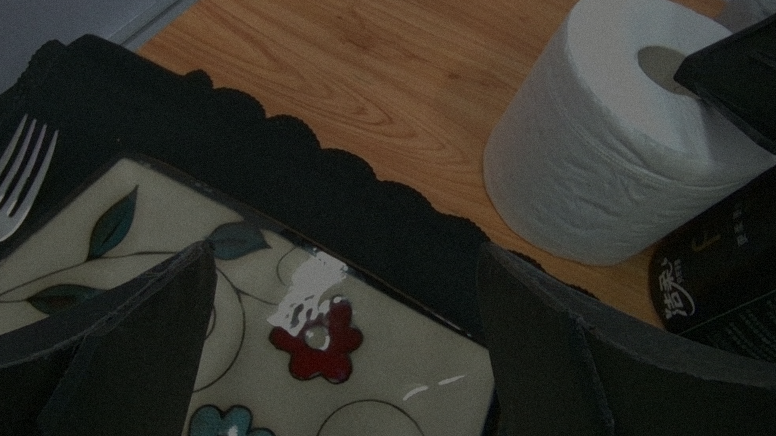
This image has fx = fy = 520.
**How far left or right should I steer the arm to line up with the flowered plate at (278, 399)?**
1.1 inches to the left or so.

